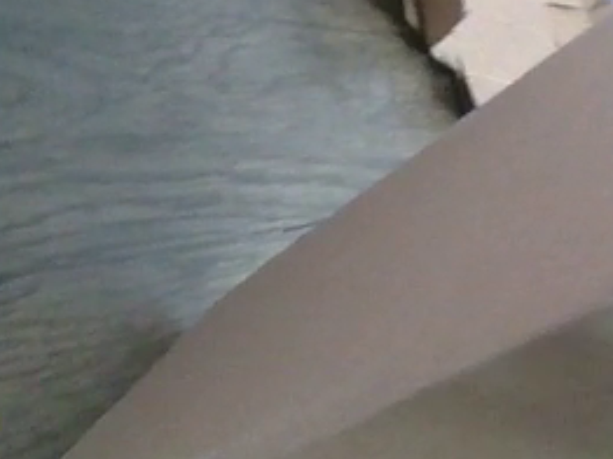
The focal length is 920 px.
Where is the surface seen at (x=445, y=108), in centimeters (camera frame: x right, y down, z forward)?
(9.5, -8.1, 61.6)

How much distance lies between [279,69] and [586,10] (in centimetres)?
42.8

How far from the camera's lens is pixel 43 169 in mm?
375

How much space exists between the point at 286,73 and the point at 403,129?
102 millimetres

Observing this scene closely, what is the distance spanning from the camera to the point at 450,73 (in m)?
0.63

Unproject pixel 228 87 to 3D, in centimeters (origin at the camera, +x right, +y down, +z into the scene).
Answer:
(-3.7, -6.9, 46.3)

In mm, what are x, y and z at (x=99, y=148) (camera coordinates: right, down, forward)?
(-83, -33, 398)

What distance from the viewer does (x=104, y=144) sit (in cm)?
40.0

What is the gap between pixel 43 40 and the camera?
1.285 feet

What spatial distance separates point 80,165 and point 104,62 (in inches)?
2.04

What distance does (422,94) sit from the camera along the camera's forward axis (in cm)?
59.7

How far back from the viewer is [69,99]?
393 millimetres

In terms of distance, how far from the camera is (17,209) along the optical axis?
36.3 cm

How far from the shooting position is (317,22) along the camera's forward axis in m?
0.53

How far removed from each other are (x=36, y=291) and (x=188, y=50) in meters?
0.15

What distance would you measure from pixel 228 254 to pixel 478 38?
0.31 metres

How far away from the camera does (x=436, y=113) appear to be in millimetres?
604
